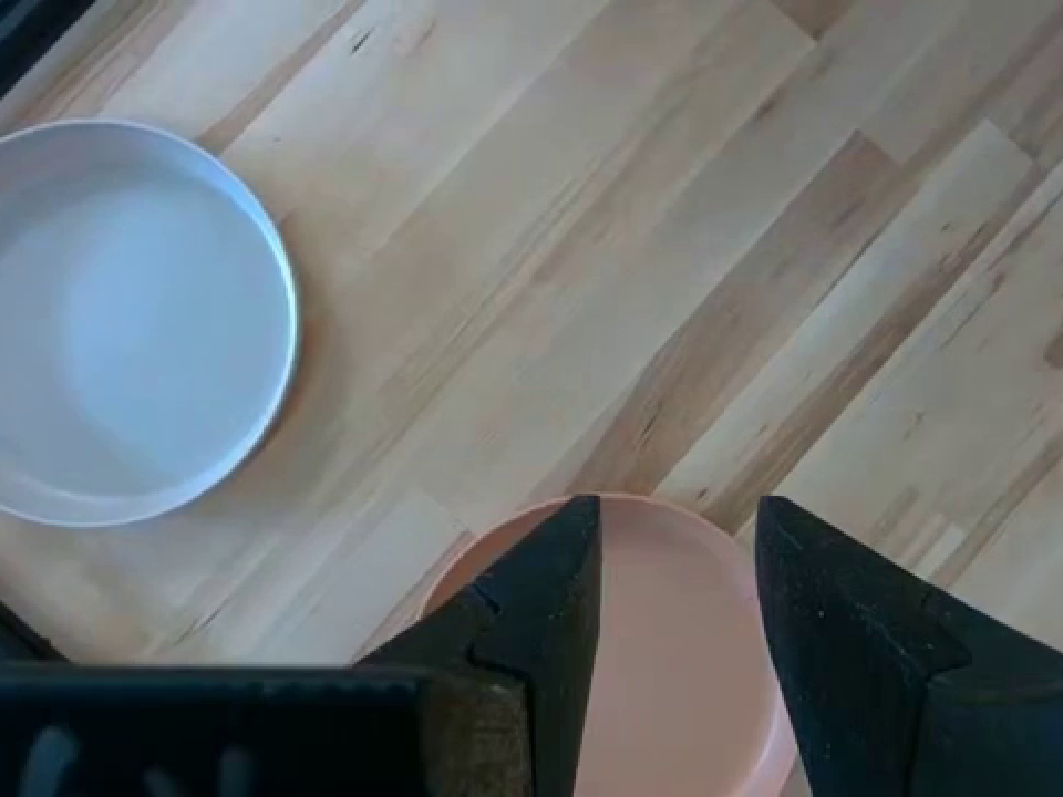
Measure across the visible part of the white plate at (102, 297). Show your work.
Physical size ≈ 18.5 cm
Edges: (104, 122), (104, 523)
Apparent size = 523 - 122 = 401 px
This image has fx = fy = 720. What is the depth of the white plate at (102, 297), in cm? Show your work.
Distance = focal length · physical size / apparent size = 720 · 18.5 / 401 = 33.2 cm
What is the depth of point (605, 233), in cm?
35.3
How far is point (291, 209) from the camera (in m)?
0.347
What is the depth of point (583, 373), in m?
0.351
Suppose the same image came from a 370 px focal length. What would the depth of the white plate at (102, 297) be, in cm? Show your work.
Distance = focal length · physical size / apparent size = 370 · 18.5 / 401 = 17.1 cm
